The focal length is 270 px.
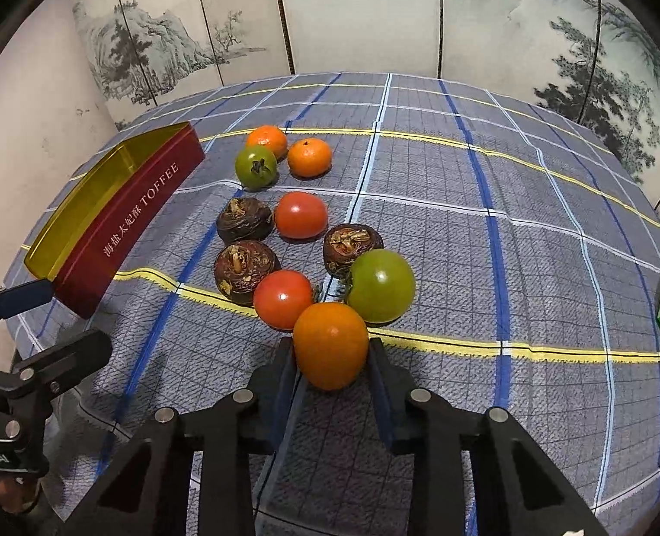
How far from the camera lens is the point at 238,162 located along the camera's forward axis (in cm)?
19.9

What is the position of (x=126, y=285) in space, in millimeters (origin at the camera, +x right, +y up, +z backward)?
(-161, -13, -166)

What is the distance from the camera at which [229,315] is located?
0.492 ft

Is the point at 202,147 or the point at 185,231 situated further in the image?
the point at 202,147

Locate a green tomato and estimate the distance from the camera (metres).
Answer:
(382, 286), 0.117 metres

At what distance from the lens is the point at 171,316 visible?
153mm

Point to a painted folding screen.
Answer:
[375, 27]

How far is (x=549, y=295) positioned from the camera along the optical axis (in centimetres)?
13.2

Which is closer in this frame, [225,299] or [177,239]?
[225,299]

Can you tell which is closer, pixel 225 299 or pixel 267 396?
pixel 267 396

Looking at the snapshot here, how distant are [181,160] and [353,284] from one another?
24.3cm

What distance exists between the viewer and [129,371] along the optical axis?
12.4 cm

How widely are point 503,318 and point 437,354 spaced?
0.049 metres

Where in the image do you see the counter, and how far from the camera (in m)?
[527,252], 0.154 m

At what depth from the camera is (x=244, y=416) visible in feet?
0.221

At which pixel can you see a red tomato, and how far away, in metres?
(283, 299), 0.126 metres

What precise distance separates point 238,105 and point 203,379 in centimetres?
45.1

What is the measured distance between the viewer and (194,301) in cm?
15.8

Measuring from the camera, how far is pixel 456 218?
7.00 inches

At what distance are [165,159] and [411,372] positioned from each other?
0.283 metres

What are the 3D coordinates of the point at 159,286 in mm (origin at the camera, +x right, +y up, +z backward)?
(-119, -12, -158)
